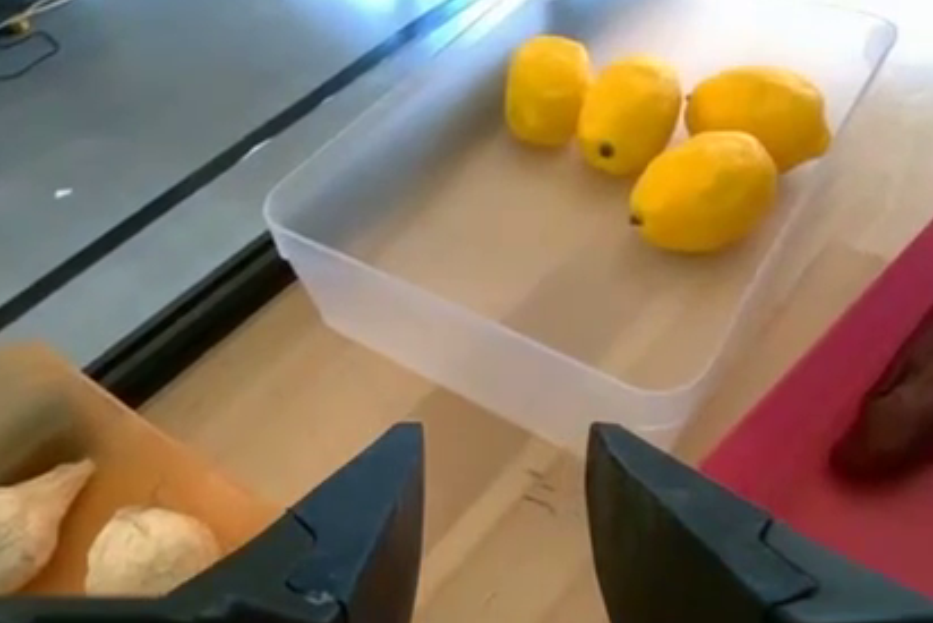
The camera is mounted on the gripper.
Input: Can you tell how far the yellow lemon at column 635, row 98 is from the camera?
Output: around 36.1 centimetres
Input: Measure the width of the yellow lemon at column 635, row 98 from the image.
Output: around 4.5 centimetres
